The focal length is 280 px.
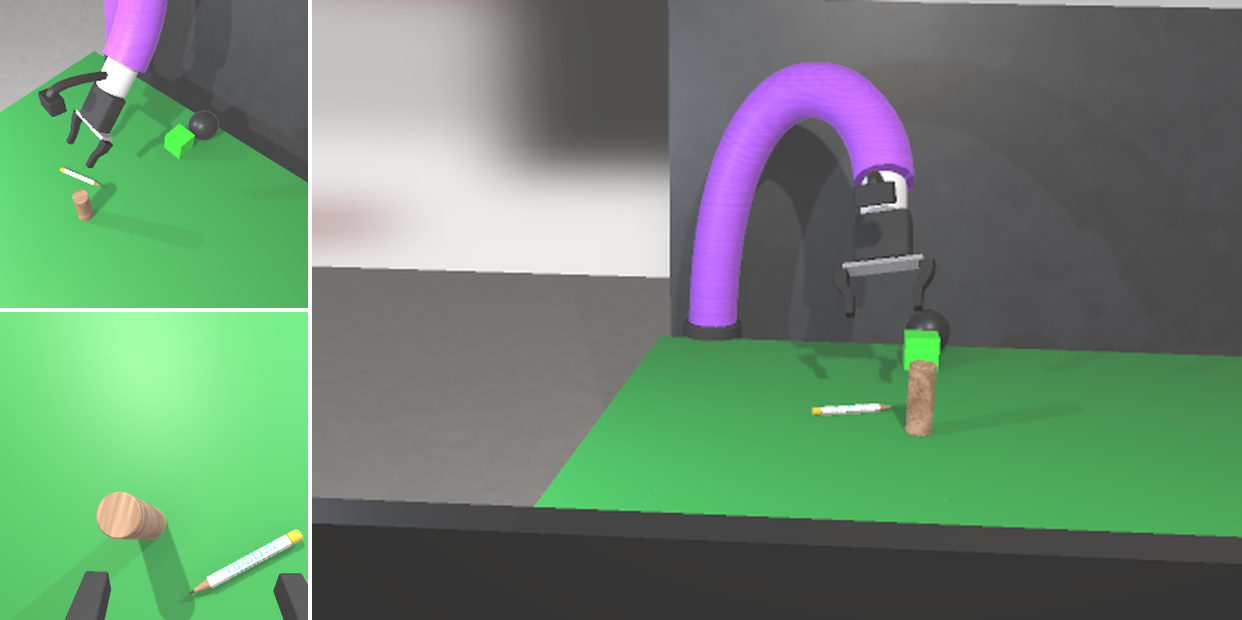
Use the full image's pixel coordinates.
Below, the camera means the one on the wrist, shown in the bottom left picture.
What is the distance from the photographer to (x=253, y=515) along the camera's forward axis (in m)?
0.22

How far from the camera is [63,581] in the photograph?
23.9cm

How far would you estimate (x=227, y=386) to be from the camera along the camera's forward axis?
0.821 ft

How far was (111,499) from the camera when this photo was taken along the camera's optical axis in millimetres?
167

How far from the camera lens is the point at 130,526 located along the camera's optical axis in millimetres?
161

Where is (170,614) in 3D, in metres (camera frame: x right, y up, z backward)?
(0.013, -0.120, -0.211)

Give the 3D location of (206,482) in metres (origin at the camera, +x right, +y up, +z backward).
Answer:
(0.043, -0.014, -0.233)

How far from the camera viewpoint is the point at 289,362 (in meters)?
0.24

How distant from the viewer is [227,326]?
264 millimetres

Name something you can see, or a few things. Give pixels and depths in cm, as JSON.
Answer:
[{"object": "pencil", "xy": [251, 560], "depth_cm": 20.0}, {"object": "cylinder", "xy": [129, 518], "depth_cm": 16.2}]

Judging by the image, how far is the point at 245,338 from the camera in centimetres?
25.7
